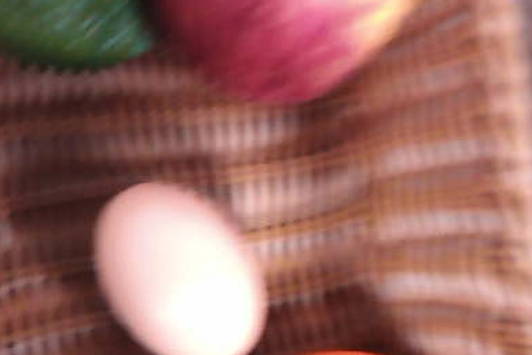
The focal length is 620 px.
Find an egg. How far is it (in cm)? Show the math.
Location: (178, 277)
Endpoints: (117, 319), (241, 234)
Size in pixels = √((241 − 117)² + (319 − 234)²) = 150 px
Real size ≈ 4.4 cm
Distance = focal length × real size / size in pixels = 620 × 4.4 / 150 = 18.2 cm
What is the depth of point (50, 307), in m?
0.20
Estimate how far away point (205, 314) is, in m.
0.17
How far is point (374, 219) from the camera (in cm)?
22.0
